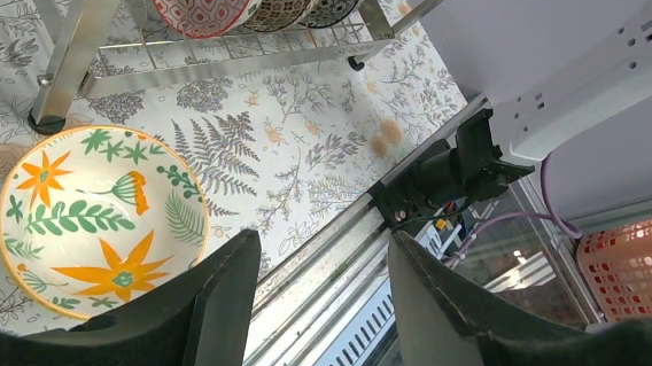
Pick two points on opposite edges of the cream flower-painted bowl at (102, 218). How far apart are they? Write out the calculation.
True size ≈ 12.1 cm
Opposite edges: (4, 262), (189, 169)
Size in the image = sqrt((189 - 4)^2 + (262 - 169)^2) = 207 px
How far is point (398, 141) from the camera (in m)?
0.605
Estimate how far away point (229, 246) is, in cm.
12.4
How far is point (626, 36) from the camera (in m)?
0.343
